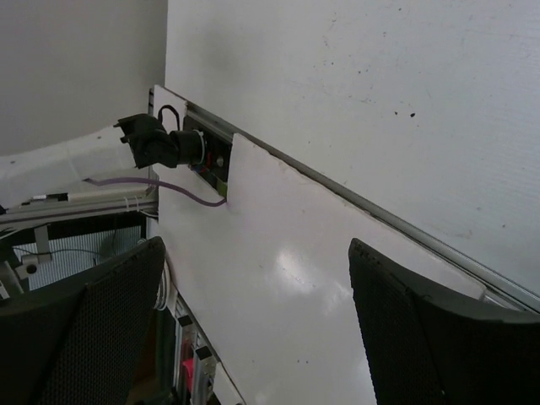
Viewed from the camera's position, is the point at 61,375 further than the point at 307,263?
No

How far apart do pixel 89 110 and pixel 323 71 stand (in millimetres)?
645

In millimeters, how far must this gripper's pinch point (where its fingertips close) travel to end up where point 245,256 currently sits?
425

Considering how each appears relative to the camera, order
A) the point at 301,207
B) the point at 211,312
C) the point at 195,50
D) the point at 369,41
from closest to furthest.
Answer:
the point at 369,41, the point at 301,207, the point at 195,50, the point at 211,312

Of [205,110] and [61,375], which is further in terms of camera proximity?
[205,110]

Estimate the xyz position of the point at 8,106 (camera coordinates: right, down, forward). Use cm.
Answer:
(-55.3, -21.2, 68.9)

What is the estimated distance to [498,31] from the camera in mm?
236

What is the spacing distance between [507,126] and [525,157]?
0.03 meters

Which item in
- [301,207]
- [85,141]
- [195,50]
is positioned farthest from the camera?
[195,50]

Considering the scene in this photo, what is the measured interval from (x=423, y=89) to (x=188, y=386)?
2.807 ft

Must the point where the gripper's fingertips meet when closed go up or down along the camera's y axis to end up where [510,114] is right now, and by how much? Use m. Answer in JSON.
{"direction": "up", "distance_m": 0.084}

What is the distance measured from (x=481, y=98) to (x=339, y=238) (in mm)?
195

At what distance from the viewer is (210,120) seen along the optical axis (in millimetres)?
616

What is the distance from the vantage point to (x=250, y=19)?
47.2 cm

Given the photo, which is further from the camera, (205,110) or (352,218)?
(205,110)

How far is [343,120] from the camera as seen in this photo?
0.36 meters

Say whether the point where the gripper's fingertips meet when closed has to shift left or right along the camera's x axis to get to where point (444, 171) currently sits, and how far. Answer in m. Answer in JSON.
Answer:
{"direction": "right", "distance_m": 0.155}

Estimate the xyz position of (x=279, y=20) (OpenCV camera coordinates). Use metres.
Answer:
(0.012, -0.241, 0.422)

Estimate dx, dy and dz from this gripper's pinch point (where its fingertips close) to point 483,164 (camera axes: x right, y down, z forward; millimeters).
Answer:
(172, -50, 105)

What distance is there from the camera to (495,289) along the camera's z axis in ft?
0.86

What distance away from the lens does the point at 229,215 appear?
1.941 feet

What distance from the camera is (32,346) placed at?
66mm

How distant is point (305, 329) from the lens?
18.02 inches

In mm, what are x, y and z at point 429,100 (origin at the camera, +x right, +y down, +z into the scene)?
(137, -92, 282)

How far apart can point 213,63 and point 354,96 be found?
1.074 feet

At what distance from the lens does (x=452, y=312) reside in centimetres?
6.9

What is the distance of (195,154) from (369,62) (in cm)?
36.2
